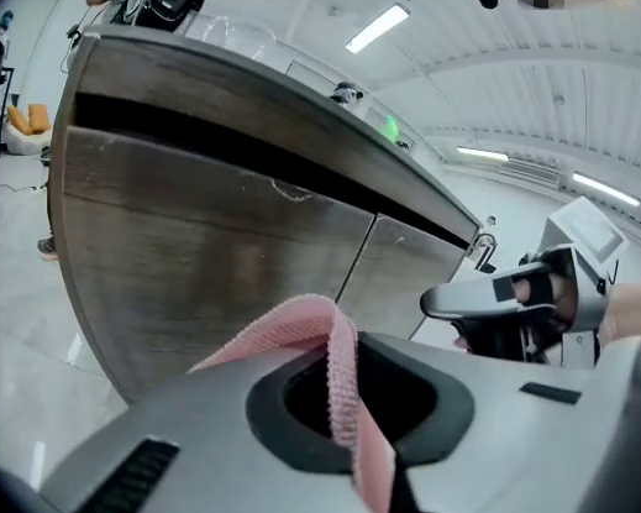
<question>Would you say the wooden cabinet doors at [225, 237] lies more than 100 mm from where the camera is? (yes/no)</question>
<answer>yes</answer>
<question>Measure the spot at [366, 93] to the wooden cabinet doors at [225, 237], straight line. Answer in mm. Roughly is fine.</question>
<answer>roughly 4386 mm</answer>
<question>the depth at the spot at [463, 234] (mm)? Roughly is fine.</question>
<answer>roughly 394 mm</answer>
<question>The spot at [361, 262] is how far from the camera (mm)? Roughly is fine.</question>
<answer>roughly 299 mm</answer>
